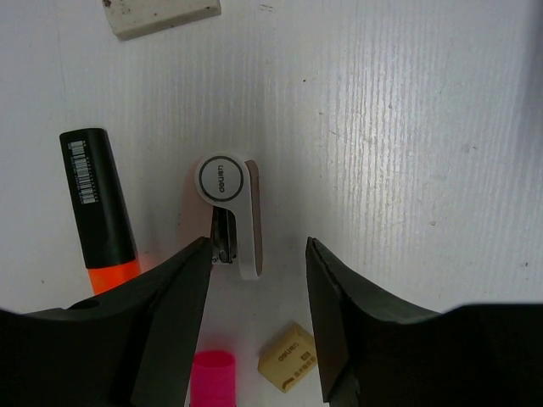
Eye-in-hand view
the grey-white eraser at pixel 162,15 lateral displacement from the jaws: left: 4.7 cm
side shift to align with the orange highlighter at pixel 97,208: left: 8.5 cm
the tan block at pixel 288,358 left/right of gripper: right
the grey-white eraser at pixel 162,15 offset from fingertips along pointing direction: 8.9 cm
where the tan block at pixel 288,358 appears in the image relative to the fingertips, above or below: below
